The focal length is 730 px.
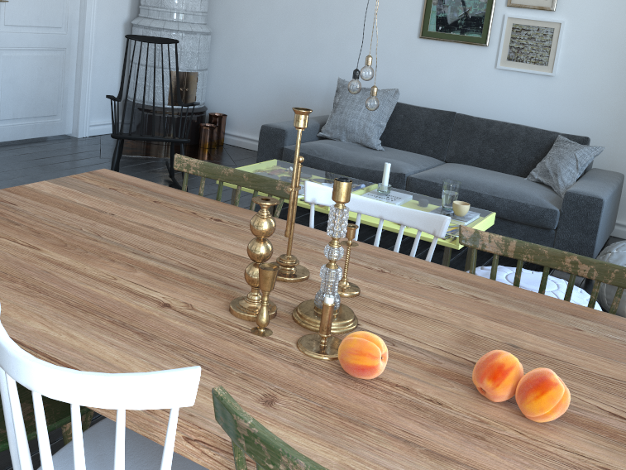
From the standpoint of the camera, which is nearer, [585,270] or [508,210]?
[585,270]

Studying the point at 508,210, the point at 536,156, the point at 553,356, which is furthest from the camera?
the point at 536,156

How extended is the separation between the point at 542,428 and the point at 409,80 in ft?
15.8

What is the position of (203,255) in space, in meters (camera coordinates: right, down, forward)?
(-0.28, 0.05, 1.85)

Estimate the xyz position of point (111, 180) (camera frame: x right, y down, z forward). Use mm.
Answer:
(-666, -178, 2391)

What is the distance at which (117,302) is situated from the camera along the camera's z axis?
5.00ft

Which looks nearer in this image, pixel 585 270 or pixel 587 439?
pixel 587 439

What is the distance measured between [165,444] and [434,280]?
0.95m

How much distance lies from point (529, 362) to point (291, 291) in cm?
53

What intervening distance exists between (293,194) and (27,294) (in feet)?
2.03

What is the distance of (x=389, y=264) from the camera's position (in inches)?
76.7

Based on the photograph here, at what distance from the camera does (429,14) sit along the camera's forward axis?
220 inches

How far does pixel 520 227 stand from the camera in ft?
14.7

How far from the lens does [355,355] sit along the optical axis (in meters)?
1.32

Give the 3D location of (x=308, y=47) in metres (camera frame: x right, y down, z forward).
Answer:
(-0.04, -1.62, 6.19)

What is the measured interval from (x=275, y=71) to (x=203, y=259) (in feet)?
15.8

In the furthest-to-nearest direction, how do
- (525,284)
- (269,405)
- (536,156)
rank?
(536,156)
(525,284)
(269,405)

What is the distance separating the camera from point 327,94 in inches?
244

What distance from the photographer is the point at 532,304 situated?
5.90 feet

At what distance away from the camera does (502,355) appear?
4.35 feet

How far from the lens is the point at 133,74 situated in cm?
635

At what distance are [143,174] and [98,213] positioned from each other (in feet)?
11.1

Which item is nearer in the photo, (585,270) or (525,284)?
(585,270)
